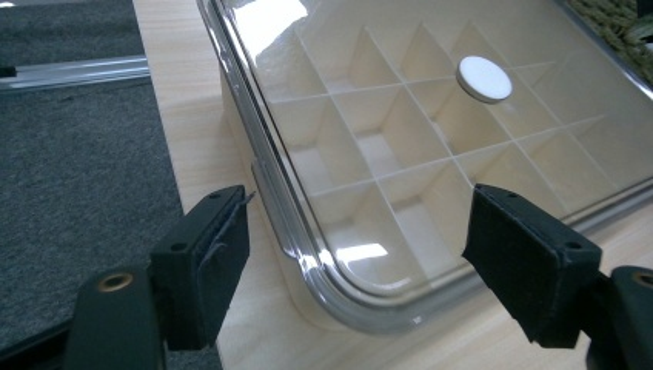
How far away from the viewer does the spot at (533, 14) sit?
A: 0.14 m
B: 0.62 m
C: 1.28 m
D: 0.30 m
D
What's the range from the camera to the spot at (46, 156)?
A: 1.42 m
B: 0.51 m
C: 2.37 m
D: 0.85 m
D
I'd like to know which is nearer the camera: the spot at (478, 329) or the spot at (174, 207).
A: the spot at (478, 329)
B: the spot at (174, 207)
A
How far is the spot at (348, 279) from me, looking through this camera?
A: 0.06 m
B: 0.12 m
B
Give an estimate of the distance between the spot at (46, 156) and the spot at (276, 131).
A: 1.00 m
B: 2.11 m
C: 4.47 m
A
